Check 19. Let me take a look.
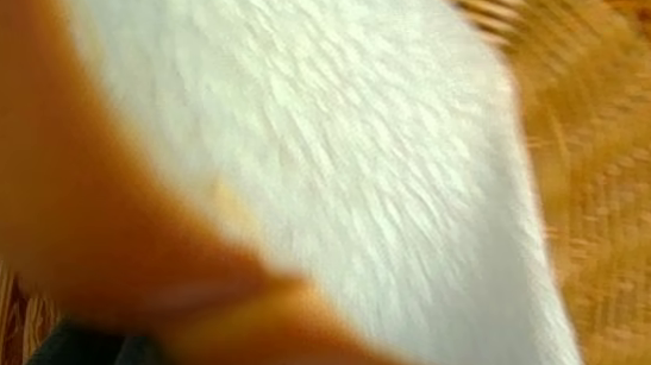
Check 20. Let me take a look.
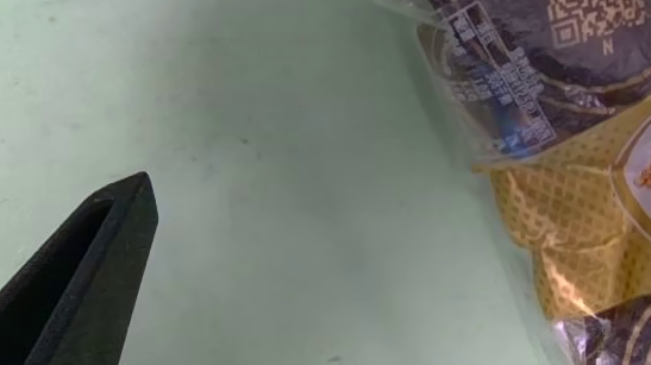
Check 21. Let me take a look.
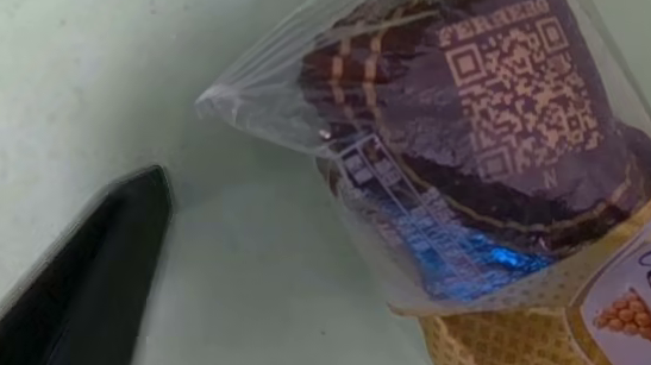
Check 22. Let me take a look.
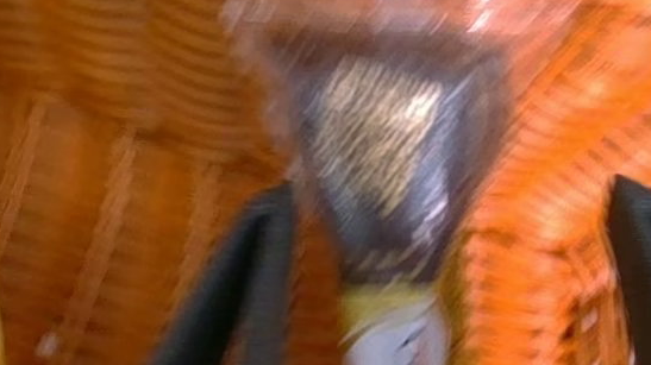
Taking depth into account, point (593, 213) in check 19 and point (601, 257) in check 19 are 0.012m apart.
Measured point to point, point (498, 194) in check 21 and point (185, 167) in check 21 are 0.054m apart.
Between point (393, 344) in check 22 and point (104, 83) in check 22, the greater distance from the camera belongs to point (104, 83) in check 22.
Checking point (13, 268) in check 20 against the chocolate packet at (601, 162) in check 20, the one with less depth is the chocolate packet at (601, 162) in check 20.
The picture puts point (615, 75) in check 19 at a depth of 0.200m.
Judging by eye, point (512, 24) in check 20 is 0.124m from the camera.
